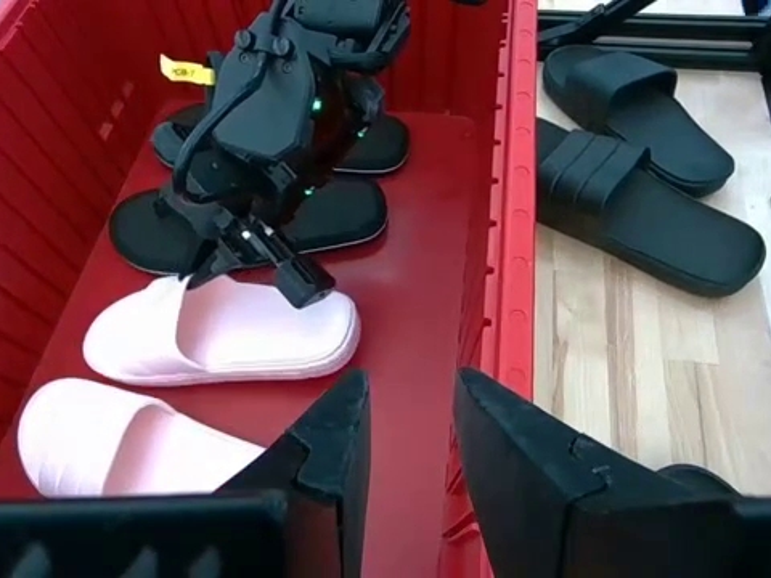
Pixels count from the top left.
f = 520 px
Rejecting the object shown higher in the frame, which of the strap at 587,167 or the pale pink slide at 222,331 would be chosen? the pale pink slide
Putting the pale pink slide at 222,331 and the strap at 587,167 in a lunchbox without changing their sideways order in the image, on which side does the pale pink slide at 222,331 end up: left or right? left
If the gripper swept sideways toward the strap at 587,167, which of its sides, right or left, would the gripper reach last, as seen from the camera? right
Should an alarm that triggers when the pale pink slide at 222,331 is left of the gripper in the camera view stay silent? no
